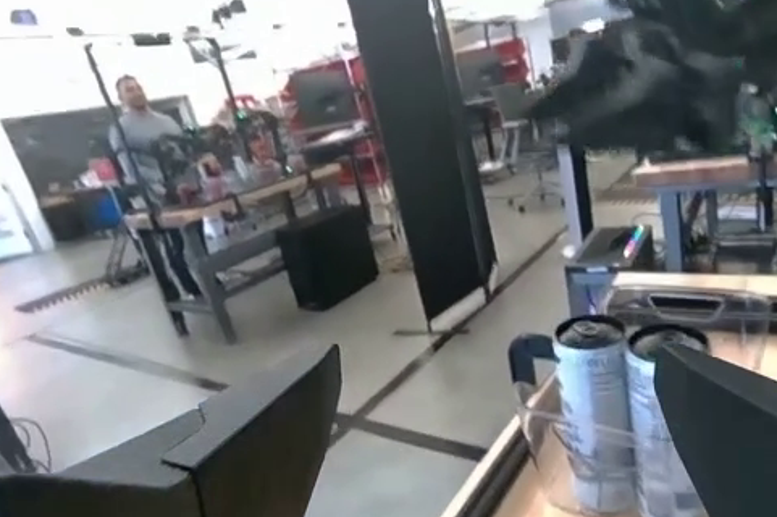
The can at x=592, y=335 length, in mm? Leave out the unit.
157
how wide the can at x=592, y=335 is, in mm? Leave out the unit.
50
